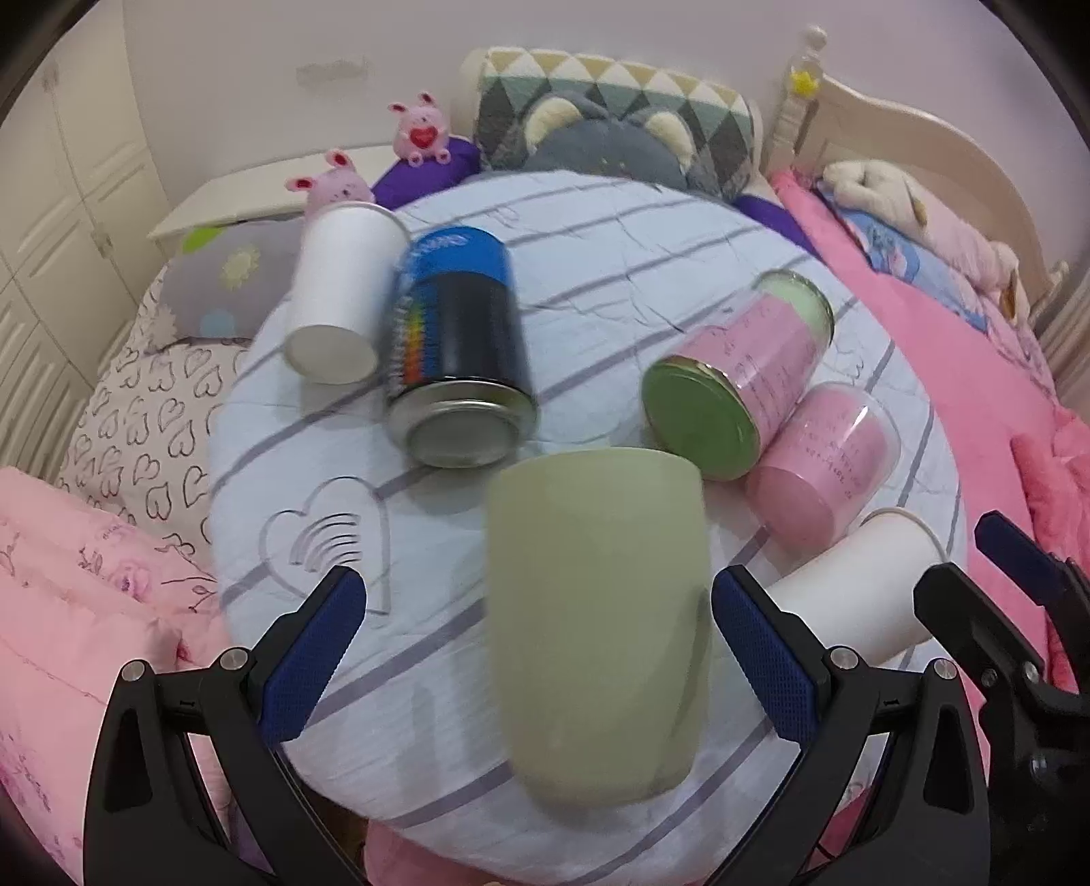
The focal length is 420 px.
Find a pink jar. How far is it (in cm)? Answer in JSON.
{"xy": [830, 456], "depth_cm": 15.2}
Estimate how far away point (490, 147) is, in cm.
79.0
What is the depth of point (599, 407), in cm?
21.8
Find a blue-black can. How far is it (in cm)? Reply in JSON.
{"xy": [460, 395], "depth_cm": 15.2}
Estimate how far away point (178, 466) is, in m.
0.617
